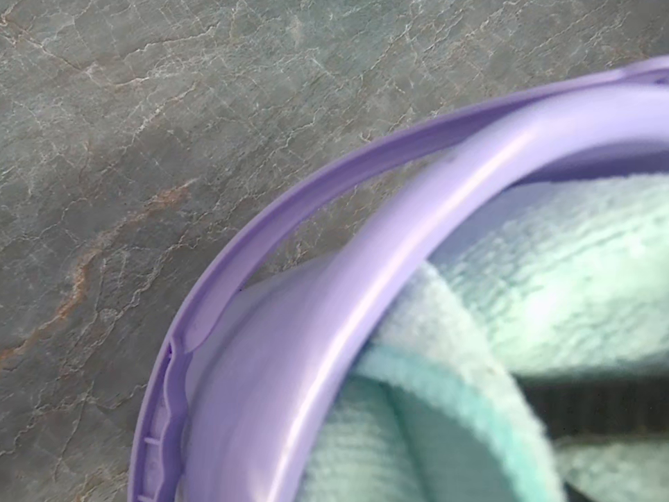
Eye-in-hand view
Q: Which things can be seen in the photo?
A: A purple bucket with a handle, pale green fabric and a grey stone-patterned surface are in view.
Q: Give me the depth of the spot near <630, 266>. Measure in centimeters.
A: 9.0 cm
Q: Which is farther from the spot the photo was taken from, the spot at <250, 148> or the spot at <468, 366>?
A: The spot at <250, 148>
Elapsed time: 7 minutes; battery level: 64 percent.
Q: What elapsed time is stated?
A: 7 minutes
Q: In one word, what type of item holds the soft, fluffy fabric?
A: Bucket
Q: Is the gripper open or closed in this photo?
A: No gripper is visible
Q: camera to the spot at <174, 161> distance pls
Measure in centimeters.
A: 30.6 cm
